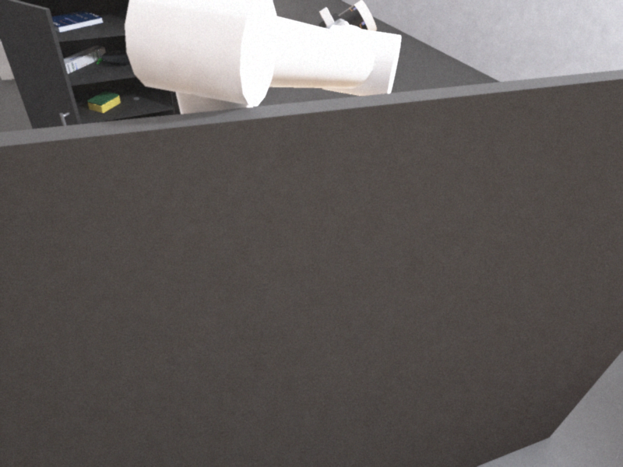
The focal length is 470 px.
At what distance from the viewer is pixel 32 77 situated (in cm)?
155.9

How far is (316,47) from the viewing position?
1.521ft

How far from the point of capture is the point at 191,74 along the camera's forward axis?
350mm

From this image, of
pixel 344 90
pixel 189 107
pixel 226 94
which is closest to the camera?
pixel 226 94

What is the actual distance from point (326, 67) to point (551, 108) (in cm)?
23.1

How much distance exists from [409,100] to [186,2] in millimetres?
193

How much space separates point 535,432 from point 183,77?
1271 millimetres

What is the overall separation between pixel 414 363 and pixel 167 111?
173.5 cm

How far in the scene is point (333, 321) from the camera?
22.39 inches

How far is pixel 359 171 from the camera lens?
428 millimetres

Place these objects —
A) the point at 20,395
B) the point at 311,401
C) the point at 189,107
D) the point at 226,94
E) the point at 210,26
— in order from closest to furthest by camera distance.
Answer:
the point at 210,26
the point at 226,94
the point at 189,107
the point at 20,395
the point at 311,401

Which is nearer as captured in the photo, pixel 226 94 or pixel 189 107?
pixel 226 94

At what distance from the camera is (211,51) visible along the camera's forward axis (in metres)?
0.34

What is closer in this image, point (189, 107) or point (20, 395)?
point (189, 107)

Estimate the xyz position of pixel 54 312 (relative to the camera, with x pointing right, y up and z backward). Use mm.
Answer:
(-225, -69, -409)

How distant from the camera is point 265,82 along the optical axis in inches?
15.60

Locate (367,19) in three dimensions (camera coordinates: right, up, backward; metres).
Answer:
(0.099, 0.376, -0.820)

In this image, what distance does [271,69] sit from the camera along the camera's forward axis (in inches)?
15.86

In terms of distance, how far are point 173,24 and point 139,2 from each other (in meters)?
0.03

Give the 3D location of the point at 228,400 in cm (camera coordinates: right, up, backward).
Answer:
(-10.6, -21.4, -59.8)

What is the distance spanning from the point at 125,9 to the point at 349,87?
169.6 cm

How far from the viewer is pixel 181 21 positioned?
13.15 inches

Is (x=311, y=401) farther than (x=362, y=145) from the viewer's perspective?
Yes
